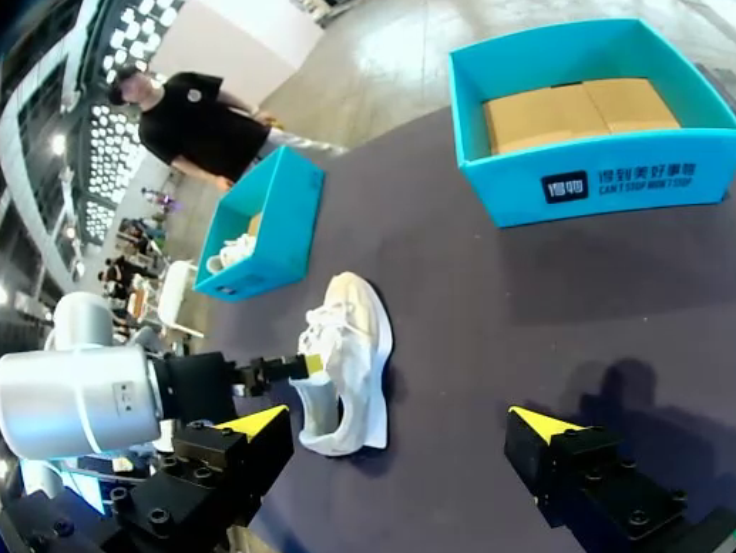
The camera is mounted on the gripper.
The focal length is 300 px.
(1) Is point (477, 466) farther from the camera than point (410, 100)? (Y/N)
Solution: N
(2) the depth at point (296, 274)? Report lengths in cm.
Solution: 63 cm
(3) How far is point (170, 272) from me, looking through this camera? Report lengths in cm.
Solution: 174 cm
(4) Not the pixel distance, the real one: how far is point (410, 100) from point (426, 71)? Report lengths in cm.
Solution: 40 cm
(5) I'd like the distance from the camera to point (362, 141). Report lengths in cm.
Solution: 222 cm
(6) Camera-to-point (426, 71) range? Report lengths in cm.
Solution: 211 cm
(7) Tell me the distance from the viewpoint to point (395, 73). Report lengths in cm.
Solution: 240 cm
